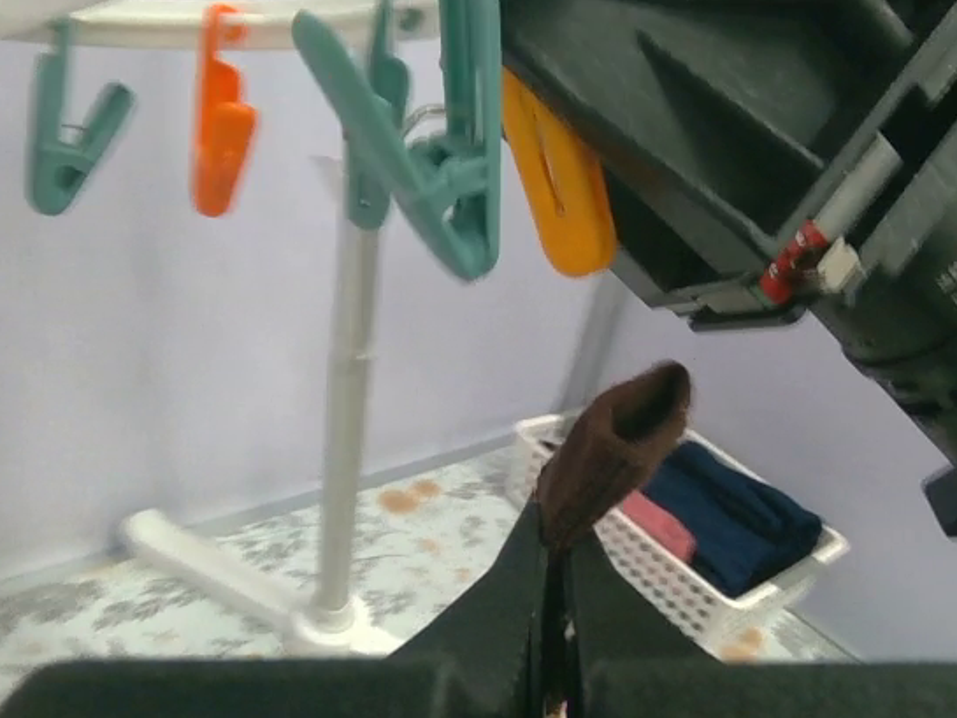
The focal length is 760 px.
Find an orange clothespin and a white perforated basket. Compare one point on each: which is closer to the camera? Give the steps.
Orange clothespin: at (223, 116), depth ~ 26.7 cm
White perforated basket: at (713, 617), depth ~ 63.5 cm
Depths: 26.7 < 63.5
Closer: orange clothespin
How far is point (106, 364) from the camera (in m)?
0.53
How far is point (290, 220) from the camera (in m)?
0.59
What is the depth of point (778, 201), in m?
0.16
